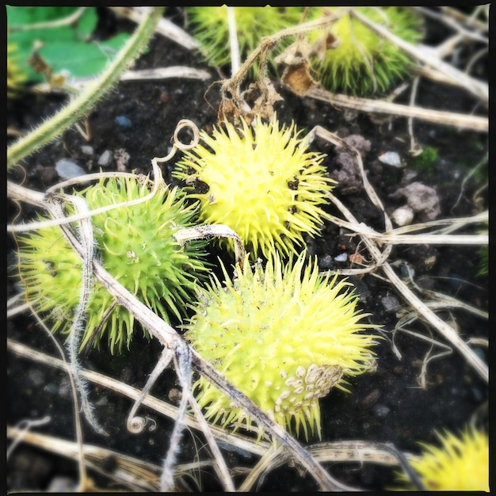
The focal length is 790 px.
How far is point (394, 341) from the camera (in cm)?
28.1
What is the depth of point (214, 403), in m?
0.250
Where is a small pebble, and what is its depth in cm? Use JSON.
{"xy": [62, 484], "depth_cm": 25.3}
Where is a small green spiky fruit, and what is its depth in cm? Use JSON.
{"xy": [121, 257], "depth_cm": 25.3}
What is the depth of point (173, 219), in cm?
26.2
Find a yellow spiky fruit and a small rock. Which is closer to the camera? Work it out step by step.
Yellow spiky fruit: at (280, 341), depth ≈ 24.1 cm
Small rock: at (421, 200), depth ≈ 29.9 cm
Comparison: 24.1 < 29.9
Answer: yellow spiky fruit
